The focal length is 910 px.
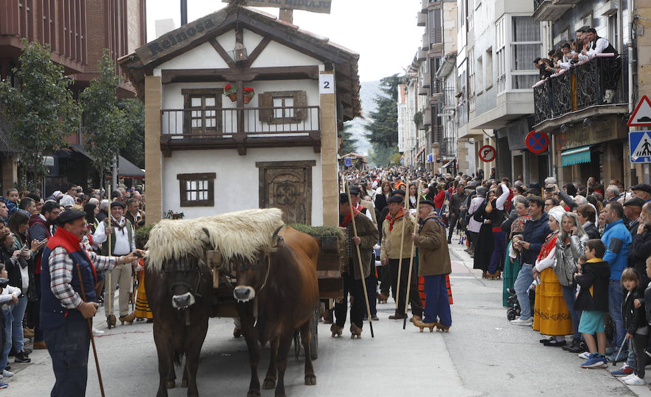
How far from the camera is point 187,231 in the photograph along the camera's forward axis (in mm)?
8181

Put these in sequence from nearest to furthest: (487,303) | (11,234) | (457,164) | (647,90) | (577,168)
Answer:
(11,234)
(487,303)
(647,90)
(577,168)
(457,164)

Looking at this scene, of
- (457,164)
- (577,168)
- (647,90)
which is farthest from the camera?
(457,164)

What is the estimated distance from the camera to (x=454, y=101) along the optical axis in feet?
197

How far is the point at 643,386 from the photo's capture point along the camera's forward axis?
9.51 meters

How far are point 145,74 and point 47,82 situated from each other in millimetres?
12775

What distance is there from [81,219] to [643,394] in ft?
18.8

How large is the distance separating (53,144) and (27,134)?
808 millimetres

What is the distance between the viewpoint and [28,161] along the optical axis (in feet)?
91.4

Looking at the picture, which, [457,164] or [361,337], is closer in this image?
[361,337]

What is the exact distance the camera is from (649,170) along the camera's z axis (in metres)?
18.7

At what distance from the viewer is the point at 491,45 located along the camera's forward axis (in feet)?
106

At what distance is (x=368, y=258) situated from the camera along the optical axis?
43.4 ft

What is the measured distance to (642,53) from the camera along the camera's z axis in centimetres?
1981

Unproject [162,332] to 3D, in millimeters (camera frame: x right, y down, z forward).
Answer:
(-1513, 1248, 8446)

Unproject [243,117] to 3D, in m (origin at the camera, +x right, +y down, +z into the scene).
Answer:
(-1.45, -1.43, 16.09)

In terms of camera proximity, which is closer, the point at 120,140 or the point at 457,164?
the point at 120,140

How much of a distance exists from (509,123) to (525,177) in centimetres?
212

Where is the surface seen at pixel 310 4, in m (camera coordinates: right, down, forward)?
(-0.29, -3.62, 16.89)

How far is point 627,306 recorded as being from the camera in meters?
9.69

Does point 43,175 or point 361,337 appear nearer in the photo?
point 361,337

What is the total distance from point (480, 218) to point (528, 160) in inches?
540

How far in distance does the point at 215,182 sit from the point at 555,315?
6.95 m
